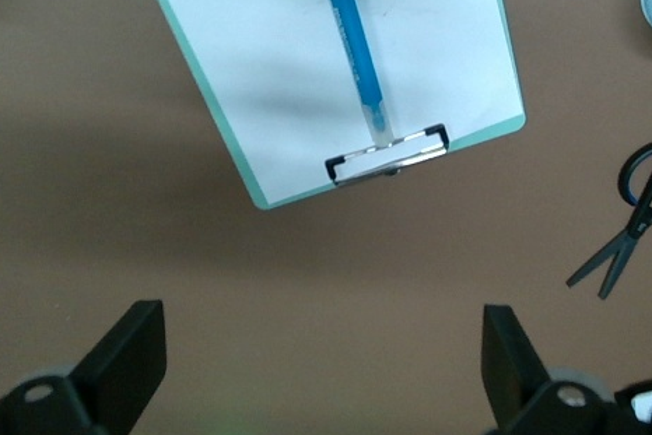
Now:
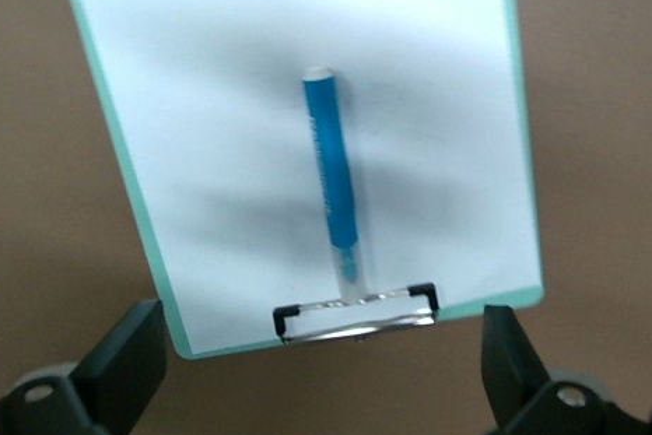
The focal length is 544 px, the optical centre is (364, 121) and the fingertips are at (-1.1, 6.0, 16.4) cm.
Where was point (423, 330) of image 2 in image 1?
[439, 159]
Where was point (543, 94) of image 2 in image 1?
out of view
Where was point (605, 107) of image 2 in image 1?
out of view
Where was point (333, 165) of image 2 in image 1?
[357, 43]
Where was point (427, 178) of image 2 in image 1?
[428, 43]
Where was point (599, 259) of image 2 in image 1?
[565, 87]
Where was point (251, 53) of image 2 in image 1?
out of view
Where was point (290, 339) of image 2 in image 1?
[340, 182]
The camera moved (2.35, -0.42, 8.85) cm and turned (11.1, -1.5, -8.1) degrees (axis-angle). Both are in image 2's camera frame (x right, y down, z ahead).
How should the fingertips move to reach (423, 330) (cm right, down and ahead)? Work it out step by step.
Match in image 1: (439, 159)
Lens distortion: small
Without the rotation = (439, 159) rotated by (-11.1, 1.5, 8.1) degrees = (442, 280)
Parallax in y = 280 − 330 = -50 px
Pixels from centre = 280 − 121 = 159 px
Depth = (focal length × move down − pixels from centre × move ahead) / parallax = (544 × (-0.42) − 159 × 8.85) / (-50) = (-228.48 − 1407.15) / (-50) = -1635.63 / (-50) = 32.7 cm
Right of the camera = (x − centre x) × depth / focal length = (423 − 364) × 32.7 / 544 = 3.5 cm
Down from the camera = (y − centre y) × depth / focal length = (330 − 121) × 32.7 / 544 = 12.6 cm
Offset = (right, down, depth) − fingertips = (3.5, 12.6, 32.7) − (-1.1, 6.0, 16.4) = (4.6, 6.6, 16.3) cm
Between the fingers? no
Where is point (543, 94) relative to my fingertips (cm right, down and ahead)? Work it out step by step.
Match in image 1: out of view, so can't triangulate
Estimated depth ≈ 29.1 cm
Right of the camera = (x − centre x) × depth / focal length = (543 − 364) × 29.1 / 544 = 9.6 cm
Down from the camera = (y − centre y) × depth / focal length = (94 − 121) × 29.1 / 544 = -1.4 cm
Offset = (right, down, depth) − fingertips = (9.6, -1.4, 29.1) − (-1.1, 6.0, 16.4) = (10.7, -7.4, 12.7) cm
Between the fingers? no
